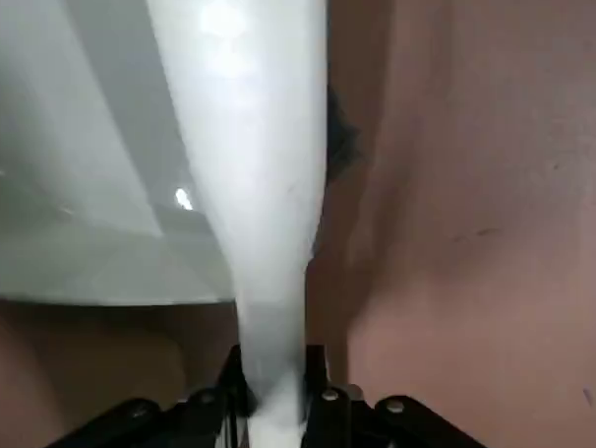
* **3D distance between the spot at (x=545, y=8) and the white brush handle @ (x=265, y=255):** 13 cm
* **line length the spot at (x=405, y=169) to the spot at (x=214, y=131):** 8 cm
* **the white brush handle @ (x=265, y=255) camera distance:** 12 cm
* **the spot at (x=214, y=131) vs the spot at (x=532, y=174) nearer:** the spot at (x=214, y=131)
